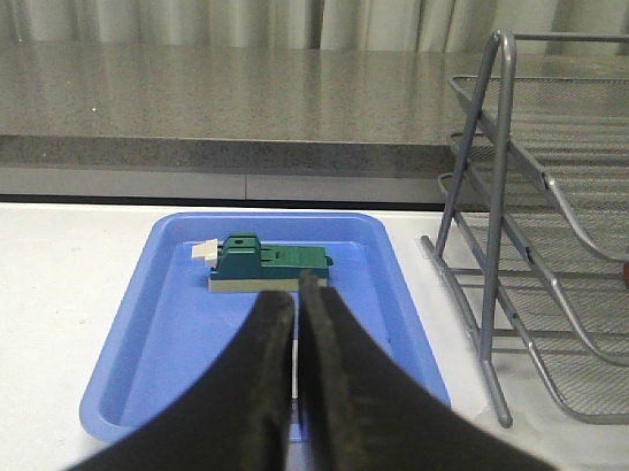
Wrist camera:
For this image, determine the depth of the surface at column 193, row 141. Around 692 mm.
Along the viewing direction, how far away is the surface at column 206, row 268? That's 602 mm.
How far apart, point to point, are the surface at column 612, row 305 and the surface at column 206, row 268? Around 401 mm.
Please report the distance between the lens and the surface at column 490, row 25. About 1246 mm.
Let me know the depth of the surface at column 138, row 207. I'd estimate 725 mm.
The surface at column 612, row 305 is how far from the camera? 554 mm.
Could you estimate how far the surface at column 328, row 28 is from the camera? I'd say 1192 mm.
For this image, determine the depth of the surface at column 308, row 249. 584 mm.
